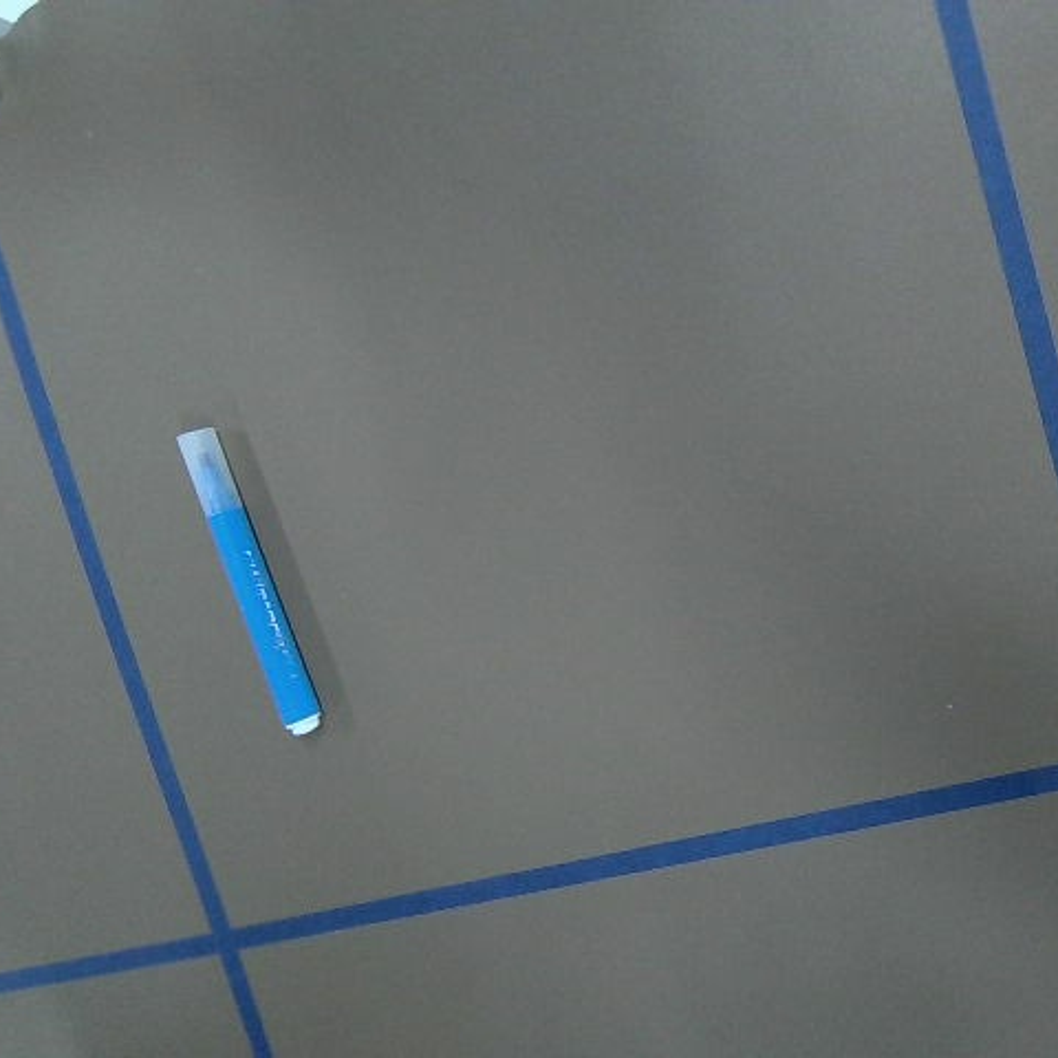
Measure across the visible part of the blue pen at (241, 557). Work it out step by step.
Actual size ≈ 13.3 cm
Endpoints: (194, 432), (308, 731)
Size in the image = √((308 − 194)² + (731 − 432)²) = 320 px
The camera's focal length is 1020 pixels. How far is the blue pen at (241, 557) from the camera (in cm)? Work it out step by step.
Distance from the camera = focal length × actual size / size in the image = 1020 × 13.3 / 320 = 42.4 cm
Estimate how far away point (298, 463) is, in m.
0.422
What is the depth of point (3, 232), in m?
0.437
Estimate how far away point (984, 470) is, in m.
0.363
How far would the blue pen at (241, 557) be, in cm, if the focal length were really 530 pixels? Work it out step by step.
Distance from the camera = focal length × actual size / size in the image = 530 × 13.3 / 320 = 22.0 cm
